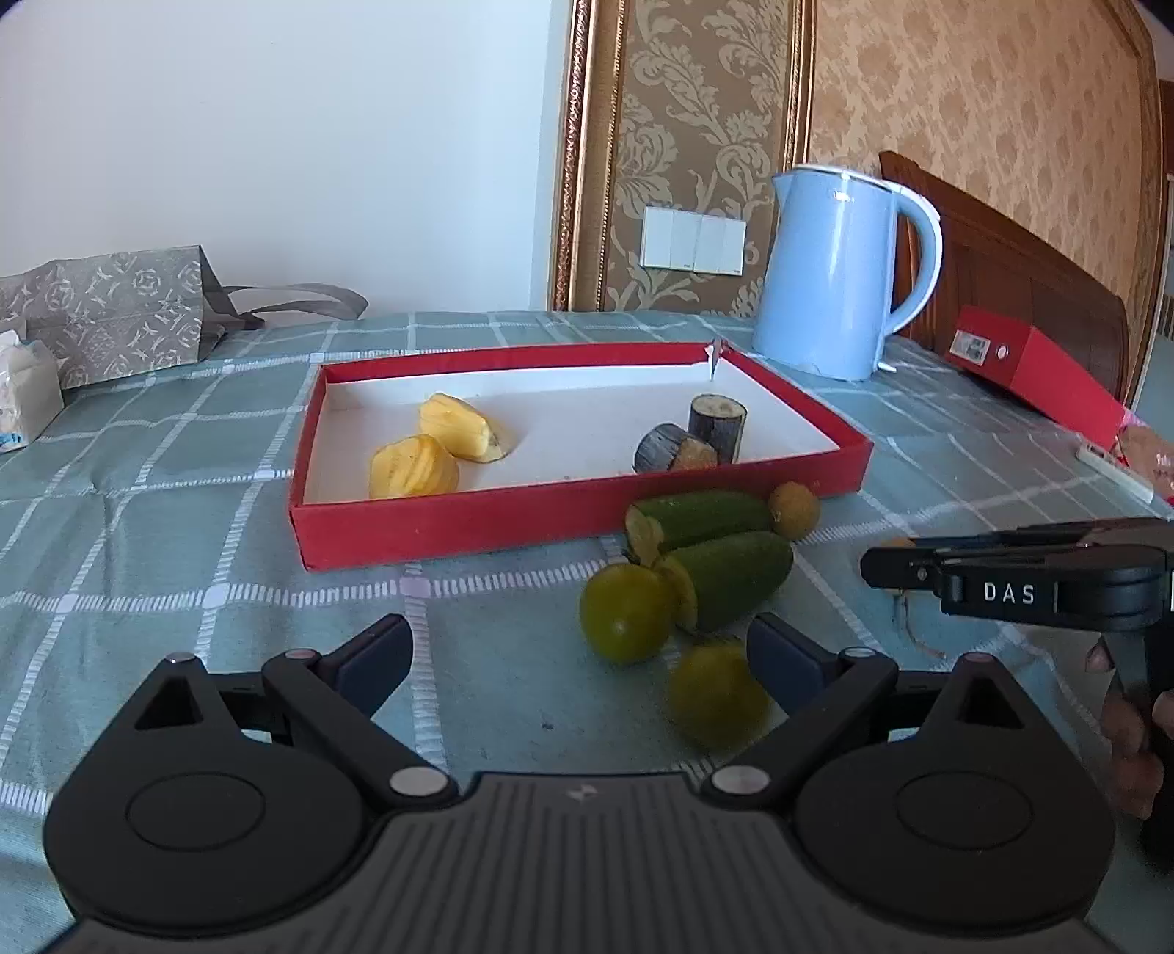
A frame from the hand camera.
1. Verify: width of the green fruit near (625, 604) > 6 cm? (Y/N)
N
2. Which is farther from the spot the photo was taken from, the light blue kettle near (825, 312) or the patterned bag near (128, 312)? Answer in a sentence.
The light blue kettle is further.
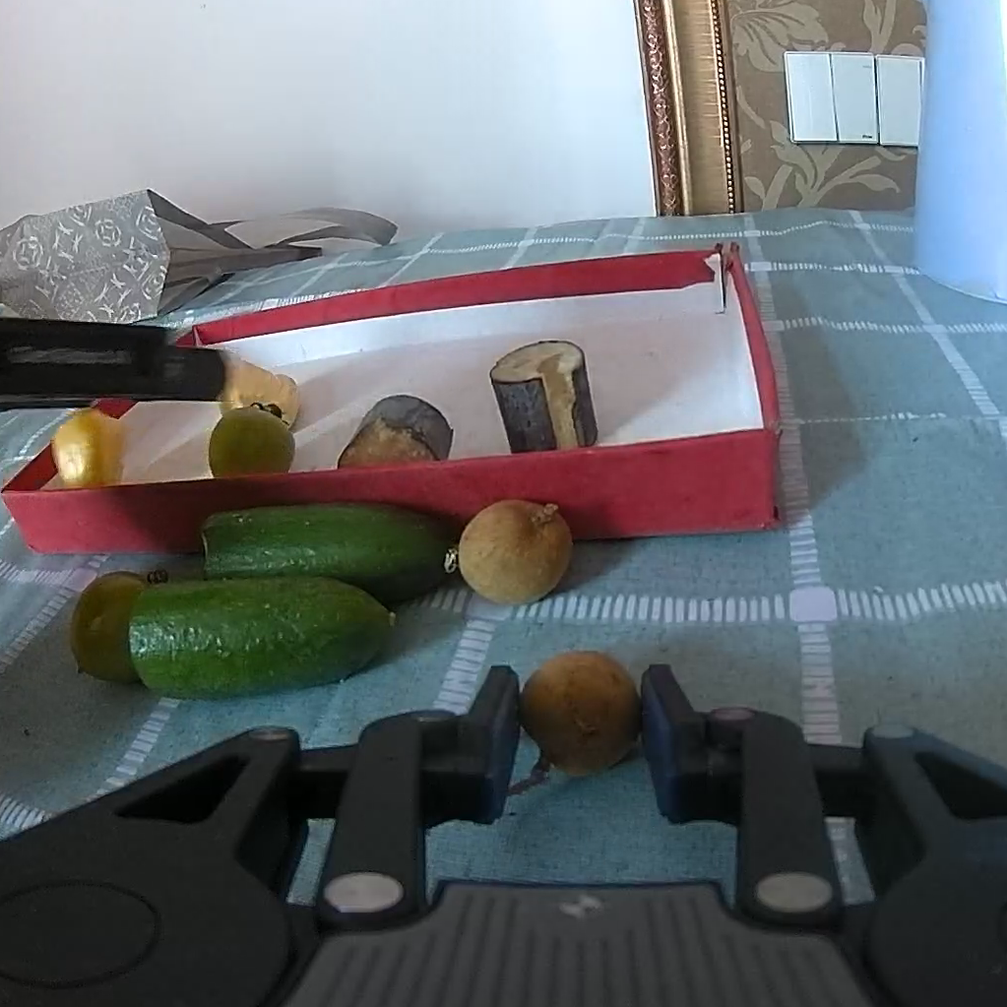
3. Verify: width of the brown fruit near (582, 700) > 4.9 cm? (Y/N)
N
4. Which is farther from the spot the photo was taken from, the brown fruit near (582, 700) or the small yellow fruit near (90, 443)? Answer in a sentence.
The small yellow fruit is further.
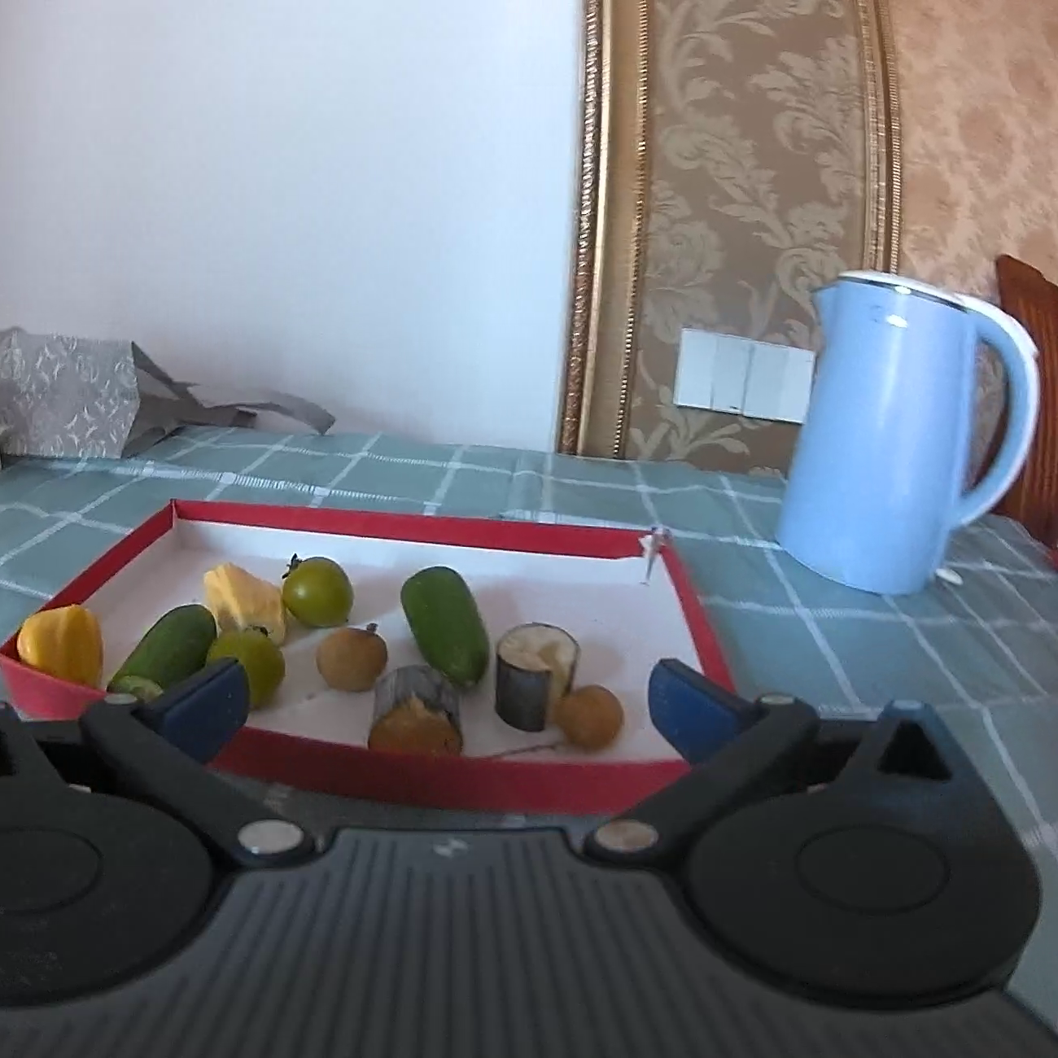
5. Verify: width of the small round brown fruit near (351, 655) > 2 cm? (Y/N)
Y
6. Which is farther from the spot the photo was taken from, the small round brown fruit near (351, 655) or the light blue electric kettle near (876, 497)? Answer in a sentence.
The light blue electric kettle is further.
